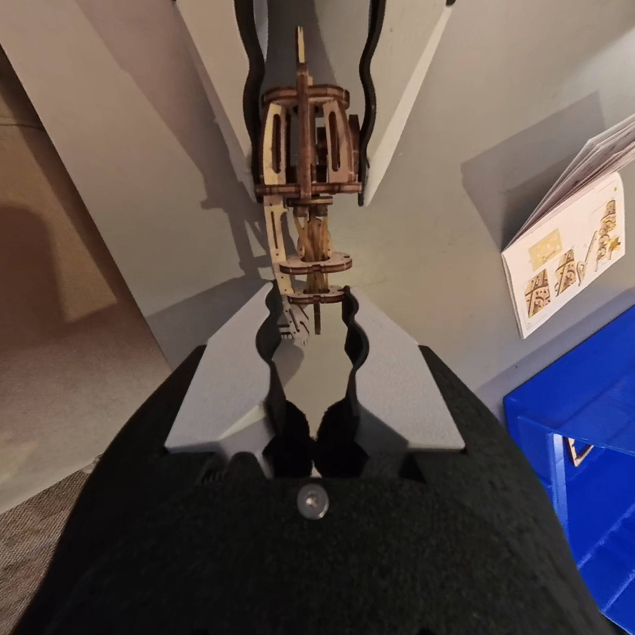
Query: Tell me the distance from the viewpoint to the model at [306, 144]. Report lengths in m. A rough figure will do.
Result: Approximately 0.10 meters.
Query: For this image, is the camera closer to point [273, 235] or not, when compared with point [73, 593]?
Result: No.
Query: In this image, which is closer: point [69, 219] or point [611, 619]?
Result: Point [69, 219].
Query: Kindly provide the distance between point [611, 619] and the model at [306, 144]. Report lengths in m. A rough figure will do.
Result: Approximately 0.45 meters.
